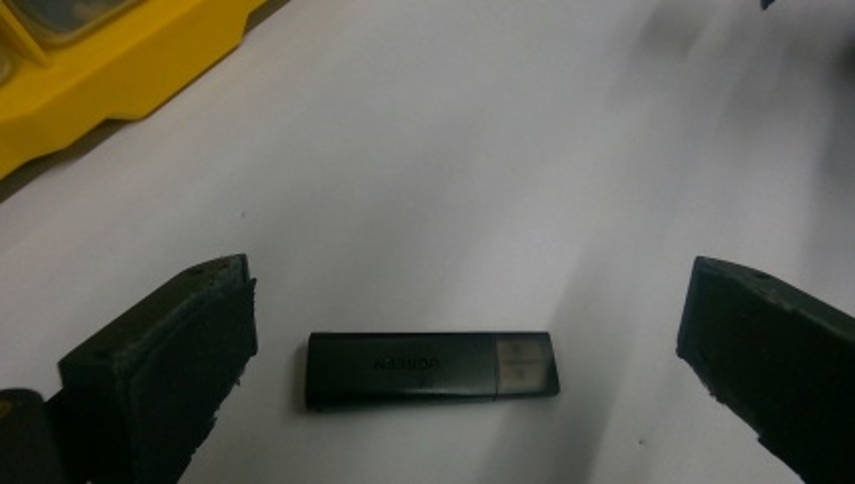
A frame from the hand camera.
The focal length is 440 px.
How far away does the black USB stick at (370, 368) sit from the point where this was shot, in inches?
4 in
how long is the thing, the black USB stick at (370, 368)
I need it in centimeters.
6 cm
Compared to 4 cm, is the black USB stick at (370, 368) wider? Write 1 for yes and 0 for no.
0
